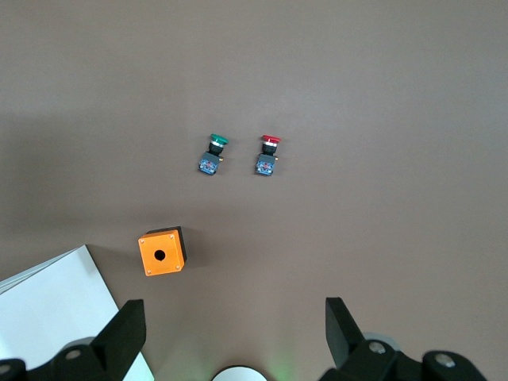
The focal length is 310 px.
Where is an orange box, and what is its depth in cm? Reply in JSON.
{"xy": [161, 246], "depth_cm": 60.5}
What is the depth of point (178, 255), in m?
0.613
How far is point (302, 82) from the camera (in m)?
0.626
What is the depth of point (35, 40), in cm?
60.4
